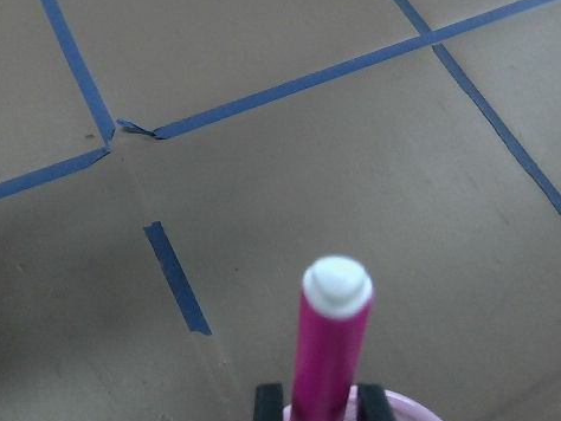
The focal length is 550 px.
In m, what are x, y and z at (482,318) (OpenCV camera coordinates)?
(0.116, 0.062, 0.313)

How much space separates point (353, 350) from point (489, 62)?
0.339m

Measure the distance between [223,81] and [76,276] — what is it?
0.160 metres

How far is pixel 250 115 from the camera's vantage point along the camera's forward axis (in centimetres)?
36.2

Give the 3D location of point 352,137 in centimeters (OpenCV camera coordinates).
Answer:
(4.7, -4.8, 36.1)

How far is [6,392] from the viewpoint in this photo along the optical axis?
27.5 centimetres

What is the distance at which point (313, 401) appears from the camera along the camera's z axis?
135 mm

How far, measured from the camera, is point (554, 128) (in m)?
0.379

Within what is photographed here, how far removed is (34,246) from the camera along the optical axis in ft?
1.016

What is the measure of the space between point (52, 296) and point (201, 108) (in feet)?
0.489

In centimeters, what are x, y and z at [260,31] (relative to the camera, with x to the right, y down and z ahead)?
(-1.4, -12.9, 39.4)

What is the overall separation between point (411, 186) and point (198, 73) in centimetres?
16.1

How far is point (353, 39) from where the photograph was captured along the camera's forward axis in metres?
0.398

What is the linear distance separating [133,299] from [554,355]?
0.784ft

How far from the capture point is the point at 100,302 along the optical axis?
299 millimetres

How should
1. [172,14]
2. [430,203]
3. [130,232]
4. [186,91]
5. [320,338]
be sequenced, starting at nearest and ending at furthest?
[320,338] → [130,232] → [430,203] → [186,91] → [172,14]

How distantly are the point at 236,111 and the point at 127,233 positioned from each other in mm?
108

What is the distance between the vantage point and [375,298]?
313mm

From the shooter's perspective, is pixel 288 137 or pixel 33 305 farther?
pixel 288 137

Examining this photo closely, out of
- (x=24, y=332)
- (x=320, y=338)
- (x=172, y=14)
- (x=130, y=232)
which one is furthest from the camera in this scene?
(x=172, y=14)

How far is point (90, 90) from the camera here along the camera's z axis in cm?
36.0

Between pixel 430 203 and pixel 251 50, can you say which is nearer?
pixel 430 203

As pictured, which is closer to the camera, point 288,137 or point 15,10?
point 288,137
